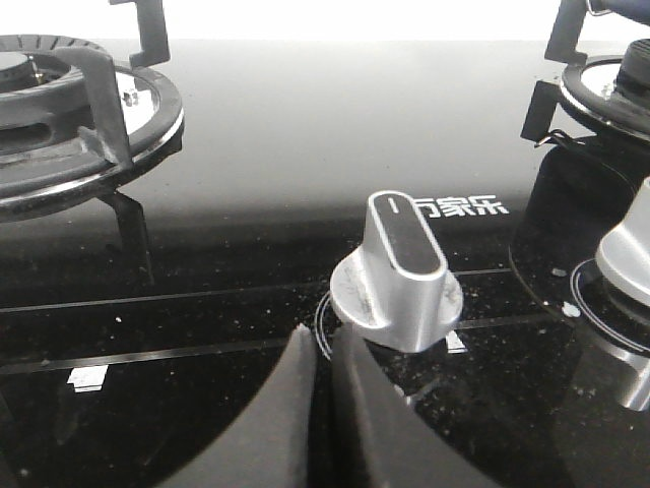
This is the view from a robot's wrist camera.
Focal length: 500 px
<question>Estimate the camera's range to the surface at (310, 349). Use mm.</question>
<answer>99 mm</answer>
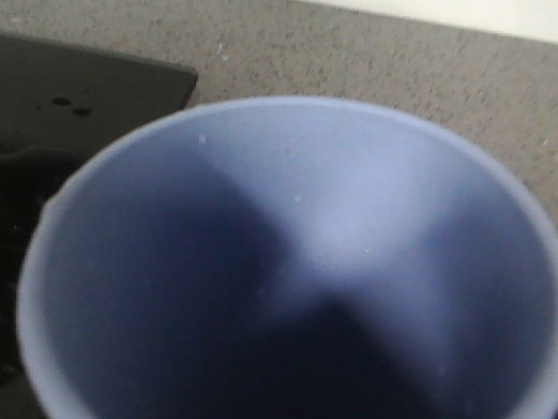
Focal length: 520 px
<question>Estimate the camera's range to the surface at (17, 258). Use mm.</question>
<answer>216 mm</answer>
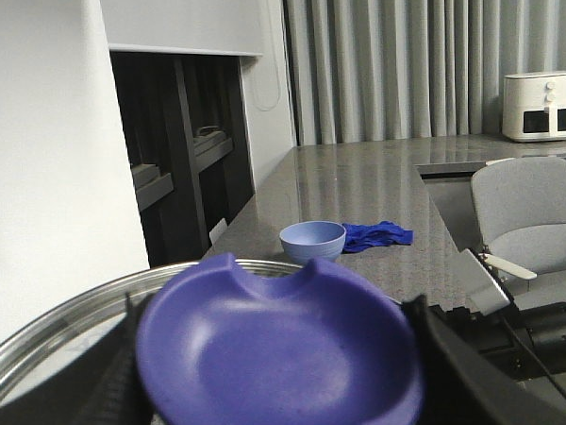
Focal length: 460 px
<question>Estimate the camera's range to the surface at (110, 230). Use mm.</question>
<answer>739 mm</answer>
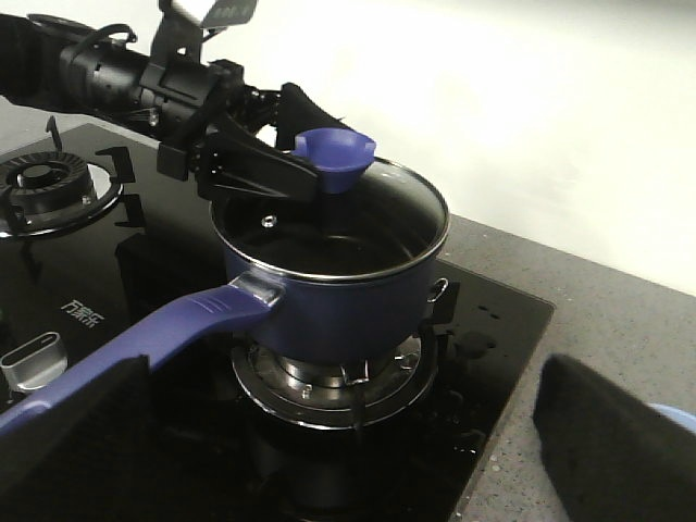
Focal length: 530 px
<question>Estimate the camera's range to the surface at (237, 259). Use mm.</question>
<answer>347 mm</answer>
